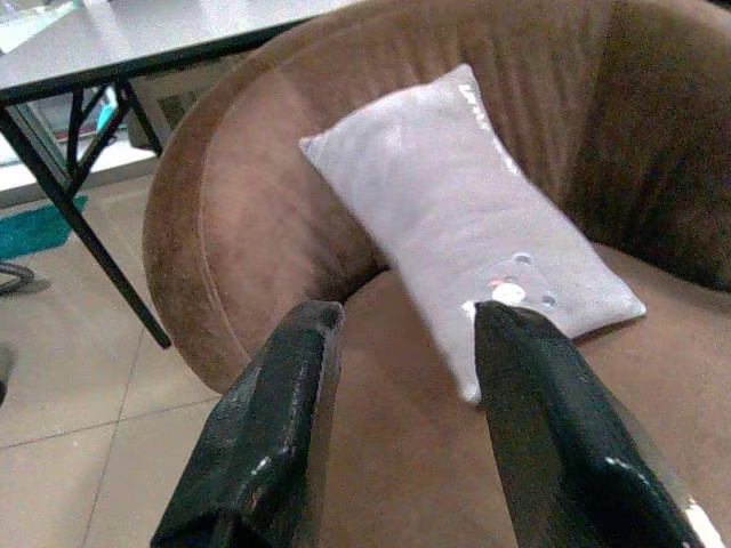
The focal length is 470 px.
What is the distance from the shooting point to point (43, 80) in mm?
730

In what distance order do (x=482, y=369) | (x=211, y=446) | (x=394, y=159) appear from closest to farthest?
(x=211, y=446)
(x=482, y=369)
(x=394, y=159)

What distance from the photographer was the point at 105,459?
1012mm

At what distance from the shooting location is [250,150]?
57.8 centimetres

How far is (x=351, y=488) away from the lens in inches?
19.49

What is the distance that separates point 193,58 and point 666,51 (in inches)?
26.63

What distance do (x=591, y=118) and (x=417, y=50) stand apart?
25.9cm

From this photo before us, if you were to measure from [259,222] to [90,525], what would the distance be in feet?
2.560

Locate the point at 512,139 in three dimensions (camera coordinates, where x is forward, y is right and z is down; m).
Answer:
(0.669, 0.206, -0.195)

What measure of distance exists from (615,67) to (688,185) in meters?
0.182

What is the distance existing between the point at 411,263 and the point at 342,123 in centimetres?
21.7

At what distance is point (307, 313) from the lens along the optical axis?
86 millimetres

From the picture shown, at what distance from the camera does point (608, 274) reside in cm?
54.2

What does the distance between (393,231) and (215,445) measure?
52.7 cm

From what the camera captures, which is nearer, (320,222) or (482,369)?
(482,369)

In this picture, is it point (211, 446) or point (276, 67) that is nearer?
point (211, 446)

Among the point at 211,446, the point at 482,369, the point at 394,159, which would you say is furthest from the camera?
the point at 394,159

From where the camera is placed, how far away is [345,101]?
0.639m

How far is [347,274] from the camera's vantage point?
70.3 cm

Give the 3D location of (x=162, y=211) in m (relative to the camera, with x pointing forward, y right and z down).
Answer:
(0.531, -0.238, -0.072)

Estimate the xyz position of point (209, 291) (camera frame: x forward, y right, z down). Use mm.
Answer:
(513, -177, 19)

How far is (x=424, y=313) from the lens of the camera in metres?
0.537

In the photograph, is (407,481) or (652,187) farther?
(652,187)
